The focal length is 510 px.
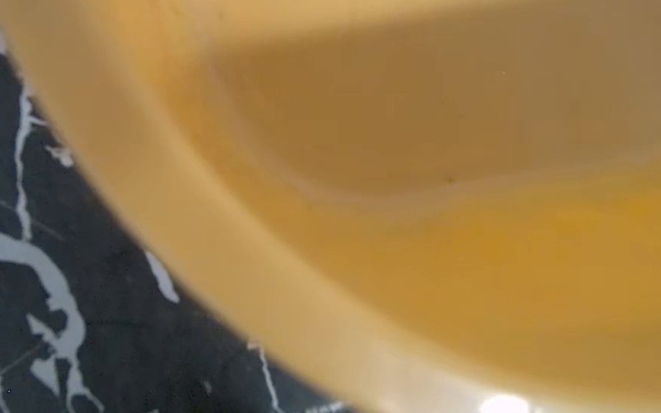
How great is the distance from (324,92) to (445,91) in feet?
0.072

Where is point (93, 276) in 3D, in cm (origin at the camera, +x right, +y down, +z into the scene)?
(-4.2, 1.2, 8.4)

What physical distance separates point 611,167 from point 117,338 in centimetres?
9.4

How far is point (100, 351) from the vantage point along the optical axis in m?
0.084

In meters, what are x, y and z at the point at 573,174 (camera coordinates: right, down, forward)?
(0.043, -0.005, 0.102)

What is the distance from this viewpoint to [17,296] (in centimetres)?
8.1

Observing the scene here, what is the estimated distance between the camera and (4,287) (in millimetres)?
80

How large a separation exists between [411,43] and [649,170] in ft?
0.161

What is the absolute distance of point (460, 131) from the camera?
0.322 feet

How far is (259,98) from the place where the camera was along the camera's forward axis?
3.52 inches

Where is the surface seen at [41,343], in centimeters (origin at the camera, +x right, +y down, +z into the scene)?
(-5.1, 2.2, 8.2)

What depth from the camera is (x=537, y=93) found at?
101mm

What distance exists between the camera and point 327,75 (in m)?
0.092

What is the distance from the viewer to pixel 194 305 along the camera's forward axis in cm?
8.8

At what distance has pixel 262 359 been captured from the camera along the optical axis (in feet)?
0.300
